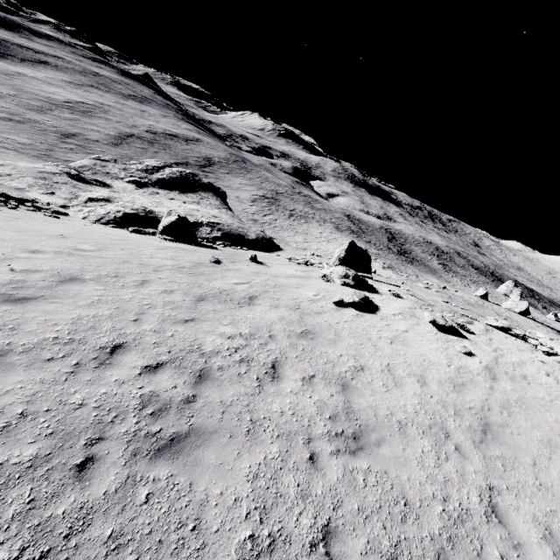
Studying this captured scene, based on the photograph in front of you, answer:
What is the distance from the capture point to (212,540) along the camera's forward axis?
4.16 meters

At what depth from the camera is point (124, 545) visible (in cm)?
379

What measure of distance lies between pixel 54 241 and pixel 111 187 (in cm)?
2292

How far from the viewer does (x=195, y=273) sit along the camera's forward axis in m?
12.7

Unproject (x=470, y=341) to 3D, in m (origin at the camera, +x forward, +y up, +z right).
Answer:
(12.59, -2.77, 8.56)

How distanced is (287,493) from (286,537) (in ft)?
2.15

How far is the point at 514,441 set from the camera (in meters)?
7.90

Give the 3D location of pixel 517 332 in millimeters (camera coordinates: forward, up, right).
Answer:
(14648, -2769, 12428)

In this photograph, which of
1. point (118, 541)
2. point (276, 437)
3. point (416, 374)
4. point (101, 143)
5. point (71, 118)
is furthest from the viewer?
point (71, 118)

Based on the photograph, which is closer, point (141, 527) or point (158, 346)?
point (141, 527)

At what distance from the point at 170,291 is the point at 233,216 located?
28.4 metres

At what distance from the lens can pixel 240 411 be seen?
6344mm

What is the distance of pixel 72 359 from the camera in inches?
240

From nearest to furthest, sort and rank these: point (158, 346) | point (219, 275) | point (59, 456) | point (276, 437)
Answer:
point (59, 456) → point (276, 437) → point (158, 346) → point (219, 275)

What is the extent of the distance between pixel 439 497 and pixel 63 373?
327 inches

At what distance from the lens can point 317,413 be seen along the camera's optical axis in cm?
700

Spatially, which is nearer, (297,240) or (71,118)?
(297,240)

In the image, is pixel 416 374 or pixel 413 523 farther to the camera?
pixel 416 374

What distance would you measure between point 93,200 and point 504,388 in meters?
29.2

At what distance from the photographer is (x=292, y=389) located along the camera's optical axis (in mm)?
7480

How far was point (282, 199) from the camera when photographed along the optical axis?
71062 millimetres

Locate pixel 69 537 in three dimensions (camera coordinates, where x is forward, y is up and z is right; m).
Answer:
(3.67, -3.38, -2.76)

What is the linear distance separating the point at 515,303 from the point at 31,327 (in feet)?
174
